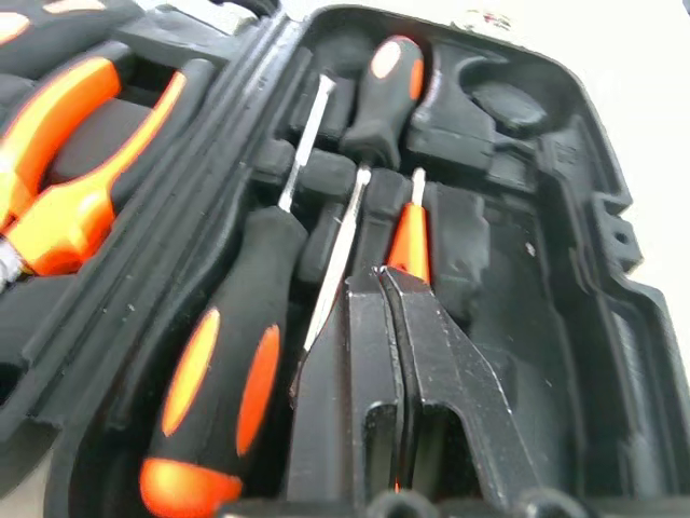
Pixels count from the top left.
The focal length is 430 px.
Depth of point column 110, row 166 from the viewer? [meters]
0.13 m.
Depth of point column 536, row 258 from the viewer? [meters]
0.16 m.
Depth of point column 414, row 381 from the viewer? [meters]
0.06 m.
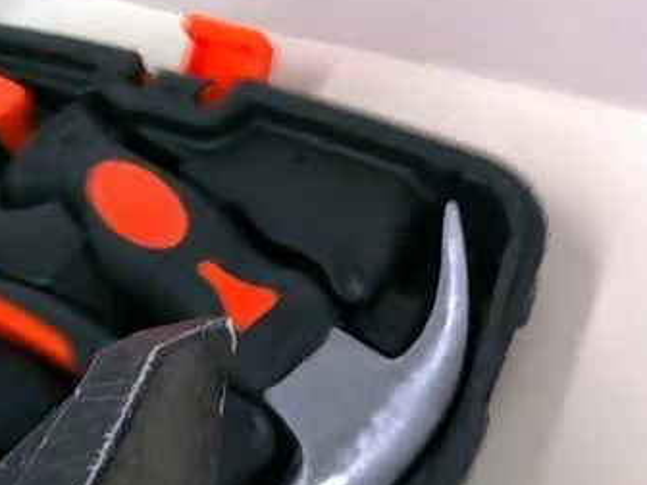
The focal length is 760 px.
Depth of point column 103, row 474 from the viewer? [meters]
0.06 m.
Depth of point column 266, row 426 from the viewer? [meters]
0.16 m.
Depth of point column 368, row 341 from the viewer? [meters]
0.17 m.
